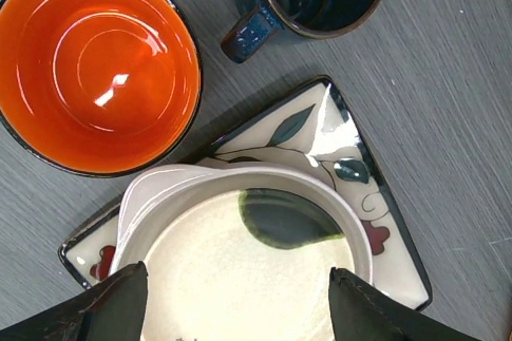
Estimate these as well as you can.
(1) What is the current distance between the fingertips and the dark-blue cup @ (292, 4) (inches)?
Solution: 7.3 inches
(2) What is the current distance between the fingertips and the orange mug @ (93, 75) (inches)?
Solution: 6.4 inches
